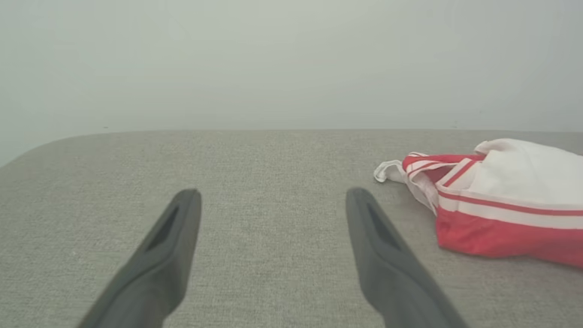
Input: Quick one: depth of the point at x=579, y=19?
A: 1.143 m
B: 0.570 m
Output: B
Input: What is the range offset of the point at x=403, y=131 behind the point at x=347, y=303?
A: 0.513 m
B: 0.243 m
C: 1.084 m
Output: B
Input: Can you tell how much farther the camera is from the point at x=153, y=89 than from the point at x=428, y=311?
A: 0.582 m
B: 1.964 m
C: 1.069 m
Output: A
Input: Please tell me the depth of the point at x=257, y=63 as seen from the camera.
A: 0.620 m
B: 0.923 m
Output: A
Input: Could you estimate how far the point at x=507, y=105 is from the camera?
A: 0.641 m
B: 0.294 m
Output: A
